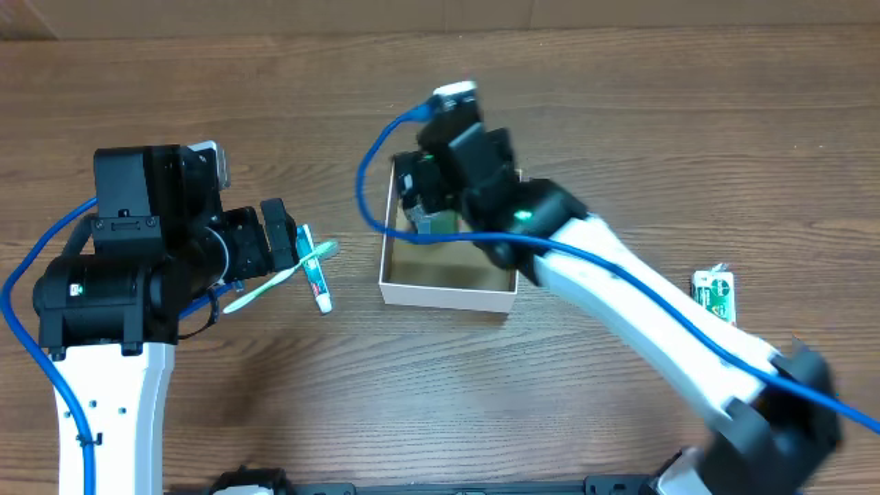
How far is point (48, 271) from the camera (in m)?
0.405
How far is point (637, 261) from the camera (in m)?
0.489
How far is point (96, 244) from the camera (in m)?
0.453
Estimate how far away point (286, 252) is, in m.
0.591
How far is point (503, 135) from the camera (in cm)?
70.5
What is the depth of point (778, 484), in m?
0.430
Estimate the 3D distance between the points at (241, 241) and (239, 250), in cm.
0.9
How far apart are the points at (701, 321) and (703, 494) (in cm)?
21.8
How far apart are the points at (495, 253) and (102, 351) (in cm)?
30.3
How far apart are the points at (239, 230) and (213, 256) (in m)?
0.048
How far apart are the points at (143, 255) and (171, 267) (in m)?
0.021
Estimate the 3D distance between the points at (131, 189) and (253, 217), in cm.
13.4
